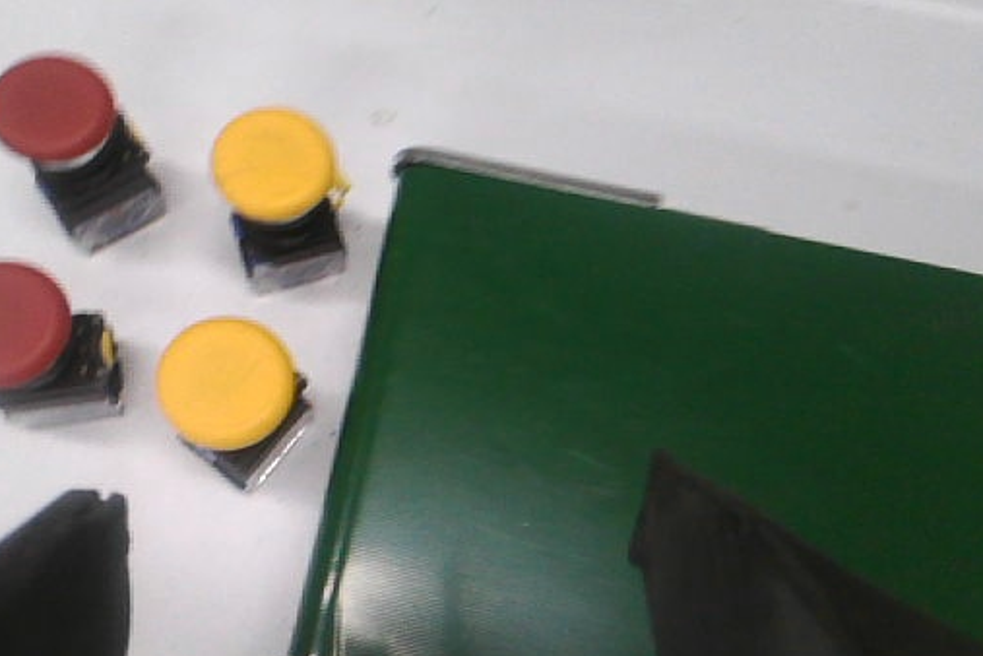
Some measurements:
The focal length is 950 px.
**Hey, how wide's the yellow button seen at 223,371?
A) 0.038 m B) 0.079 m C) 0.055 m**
A

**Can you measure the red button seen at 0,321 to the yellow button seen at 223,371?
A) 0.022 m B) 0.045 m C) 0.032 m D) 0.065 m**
D

